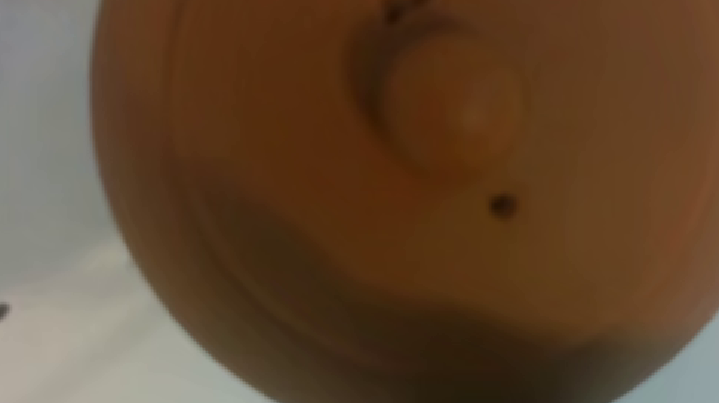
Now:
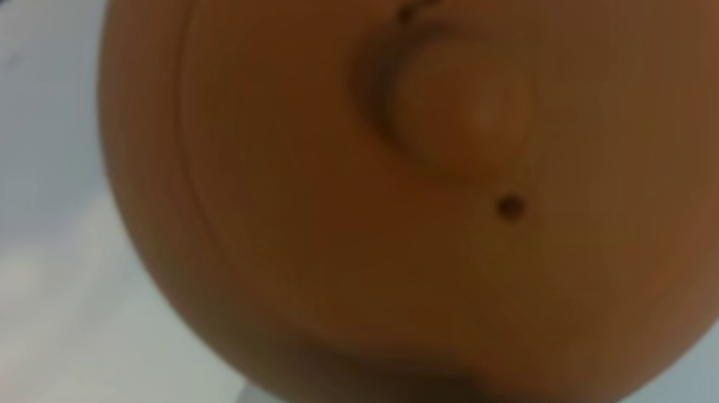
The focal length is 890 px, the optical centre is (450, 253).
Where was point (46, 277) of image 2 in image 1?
[148, 300]
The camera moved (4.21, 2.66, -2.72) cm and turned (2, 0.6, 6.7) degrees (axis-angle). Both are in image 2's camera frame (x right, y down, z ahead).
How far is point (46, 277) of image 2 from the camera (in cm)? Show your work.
Match in image 1: (148, 300)
Lens distortion: small
Without the rotation = (148, 300) rotated by (-2, -0.6, -6.7) degrees = (146, 367)
Shift in x = 146 - 46 = 100 px
Pixels from centre = 146 - 450 = -304 px
Depth = (focal length * move right - pixels from centre * move ahead) / shift = (890 * 4.21 - (-304) * (-2.72)) / 100 = (3746.9 - 826.88) / 100 = 2920.02 / 100 = 29.2 cm
